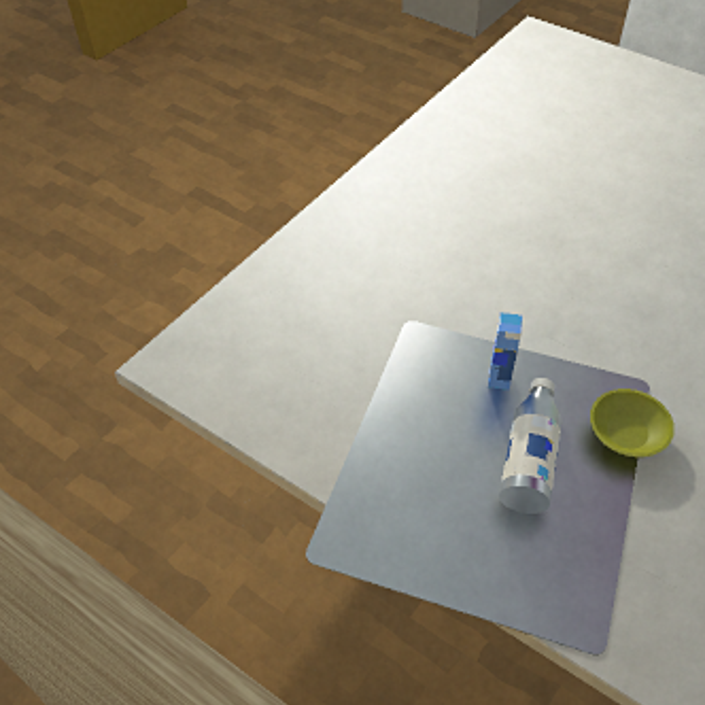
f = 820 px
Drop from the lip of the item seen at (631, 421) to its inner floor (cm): 2
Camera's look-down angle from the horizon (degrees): 50
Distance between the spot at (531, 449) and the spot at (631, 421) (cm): 17
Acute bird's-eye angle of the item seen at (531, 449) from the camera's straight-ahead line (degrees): 16
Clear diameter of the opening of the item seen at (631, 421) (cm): 9
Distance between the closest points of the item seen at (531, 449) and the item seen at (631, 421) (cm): 4
